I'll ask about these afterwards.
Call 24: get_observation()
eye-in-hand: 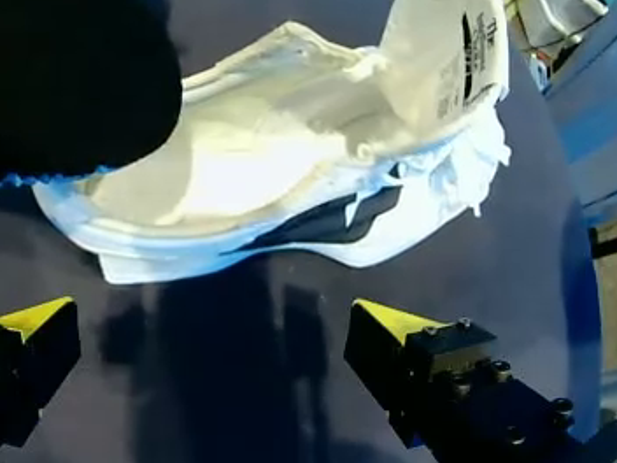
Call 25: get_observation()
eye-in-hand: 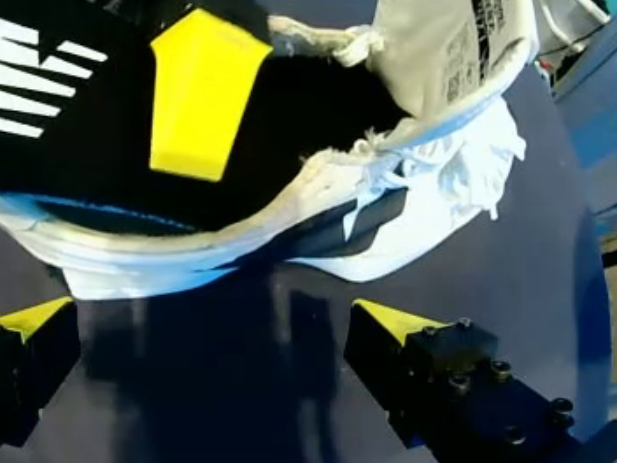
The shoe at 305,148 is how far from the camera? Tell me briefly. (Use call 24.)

22.6 centimetres.

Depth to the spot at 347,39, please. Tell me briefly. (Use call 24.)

Looks like 28.3 centimetres.

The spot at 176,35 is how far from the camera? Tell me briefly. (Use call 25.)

Roughly 7.8 centimetres.

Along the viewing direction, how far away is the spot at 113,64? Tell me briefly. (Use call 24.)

About 8.3 centimetres.

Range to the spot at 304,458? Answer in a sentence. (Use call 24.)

I'd estimate 21.4 centimetres.

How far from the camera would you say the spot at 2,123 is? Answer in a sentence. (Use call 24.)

It's 5.6 centimetres away.

